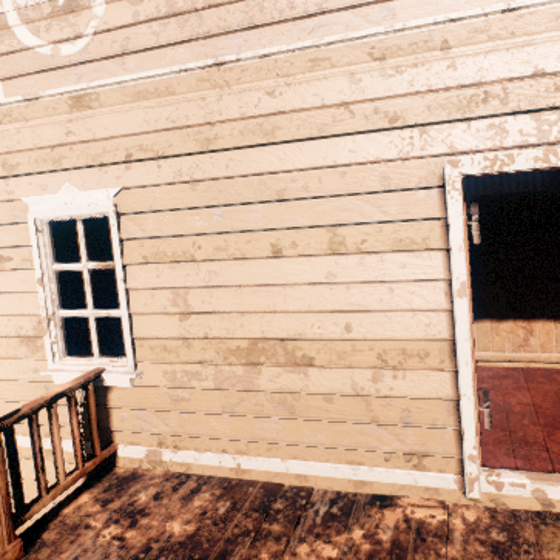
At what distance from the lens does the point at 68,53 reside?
4.07 metres

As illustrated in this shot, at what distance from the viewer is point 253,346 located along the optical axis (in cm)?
401

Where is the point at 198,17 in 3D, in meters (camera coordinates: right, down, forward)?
(-0.62, -2.01, 3.62)

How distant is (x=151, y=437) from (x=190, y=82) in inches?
120

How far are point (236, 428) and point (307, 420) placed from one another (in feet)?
2.06

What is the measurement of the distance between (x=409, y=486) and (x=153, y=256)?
267cm

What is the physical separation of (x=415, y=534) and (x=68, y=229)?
27.3 feet

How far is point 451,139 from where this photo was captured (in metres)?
3.18

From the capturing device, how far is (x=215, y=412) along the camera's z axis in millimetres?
4238

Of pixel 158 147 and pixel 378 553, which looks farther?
pixel 158 147

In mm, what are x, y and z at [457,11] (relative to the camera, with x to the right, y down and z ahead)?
(1154, -1746, 3002)

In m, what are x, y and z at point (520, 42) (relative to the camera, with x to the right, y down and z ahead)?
(1.52, -1.50, 2.92)

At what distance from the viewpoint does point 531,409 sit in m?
4.63

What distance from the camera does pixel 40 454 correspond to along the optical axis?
153 inches

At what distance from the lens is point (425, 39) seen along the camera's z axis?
10.2 ft

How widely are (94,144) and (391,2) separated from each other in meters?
2.63

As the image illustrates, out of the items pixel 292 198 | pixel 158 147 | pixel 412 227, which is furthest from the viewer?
pixel 158 147

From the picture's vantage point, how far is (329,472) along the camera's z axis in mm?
3977

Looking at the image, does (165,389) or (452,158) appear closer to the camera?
(452,158)

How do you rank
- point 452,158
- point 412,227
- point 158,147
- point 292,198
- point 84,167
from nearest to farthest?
point 452,158
point 412,227
point 292,198
point 158,147
point 84,167

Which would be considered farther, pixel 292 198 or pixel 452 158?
pixel 292 198

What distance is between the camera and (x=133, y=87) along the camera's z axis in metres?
3.93

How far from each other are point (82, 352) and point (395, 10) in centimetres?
498
